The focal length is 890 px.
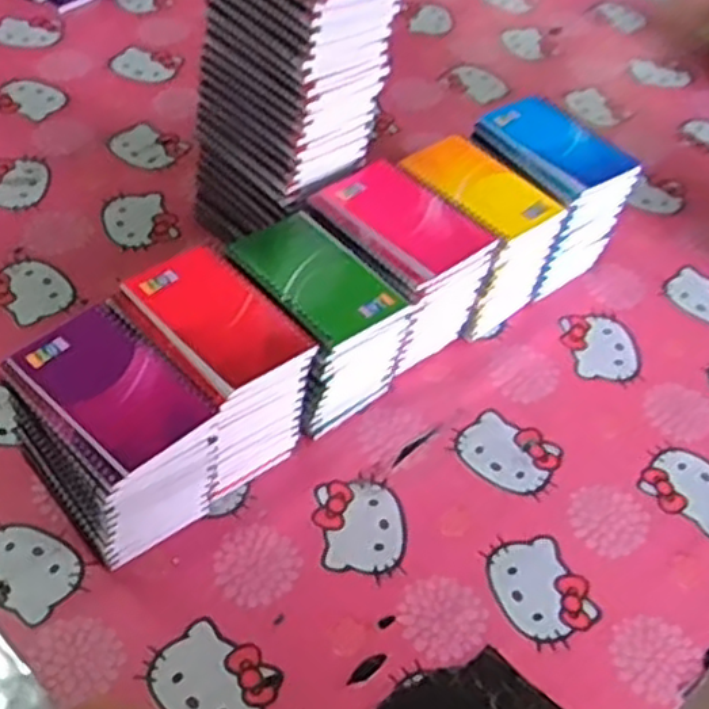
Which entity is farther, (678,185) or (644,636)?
(678,185)

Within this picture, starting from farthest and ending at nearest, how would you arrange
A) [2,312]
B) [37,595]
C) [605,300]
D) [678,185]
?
[678,185] → [605,300] → [2,312] → [37,595]

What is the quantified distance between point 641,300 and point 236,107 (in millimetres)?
477

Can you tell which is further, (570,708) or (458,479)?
(458,479)

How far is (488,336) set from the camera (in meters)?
0.894

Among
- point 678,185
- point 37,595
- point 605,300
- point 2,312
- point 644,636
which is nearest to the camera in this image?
point 37,595

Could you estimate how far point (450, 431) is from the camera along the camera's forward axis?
0.796 metres

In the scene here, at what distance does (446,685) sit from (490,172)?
0.461 m

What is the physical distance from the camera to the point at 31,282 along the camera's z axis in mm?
817

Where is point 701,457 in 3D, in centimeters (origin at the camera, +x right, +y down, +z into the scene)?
(30.1, 9.3, 83.4)

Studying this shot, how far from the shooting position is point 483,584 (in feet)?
2.279

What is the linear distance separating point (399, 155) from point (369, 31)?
15.14 inches

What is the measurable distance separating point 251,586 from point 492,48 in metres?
0.939

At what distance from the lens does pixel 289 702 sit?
1.971 feet

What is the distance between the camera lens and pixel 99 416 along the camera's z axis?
22.31 inches

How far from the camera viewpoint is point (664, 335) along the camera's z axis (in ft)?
3.103

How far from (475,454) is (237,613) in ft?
0.851

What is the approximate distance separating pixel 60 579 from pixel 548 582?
373mm

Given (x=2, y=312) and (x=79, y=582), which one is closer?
(x=79, y=582)

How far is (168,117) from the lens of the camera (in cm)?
104.7

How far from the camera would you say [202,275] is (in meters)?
0.691

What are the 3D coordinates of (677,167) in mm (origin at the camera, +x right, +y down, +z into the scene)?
(398, -233, 1205)

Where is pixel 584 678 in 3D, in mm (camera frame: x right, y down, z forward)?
(164, 236, 664)
